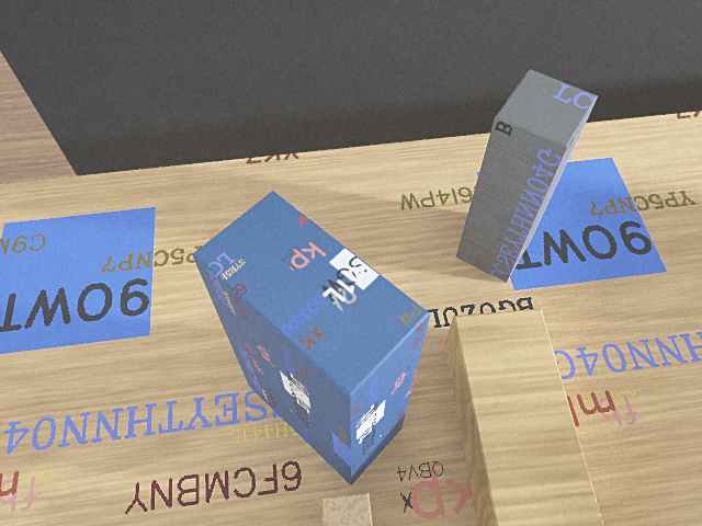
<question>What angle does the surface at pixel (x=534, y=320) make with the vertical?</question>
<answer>around 90 deg</answer>
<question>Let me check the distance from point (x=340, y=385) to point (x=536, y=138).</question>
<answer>around 14 cm</answer>
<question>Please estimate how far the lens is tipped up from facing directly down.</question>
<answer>around 32 deg</answer>
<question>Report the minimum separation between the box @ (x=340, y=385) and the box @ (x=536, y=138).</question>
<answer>around 10 cm</answer>
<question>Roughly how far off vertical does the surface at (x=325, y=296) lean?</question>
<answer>around 90 deg</answer>
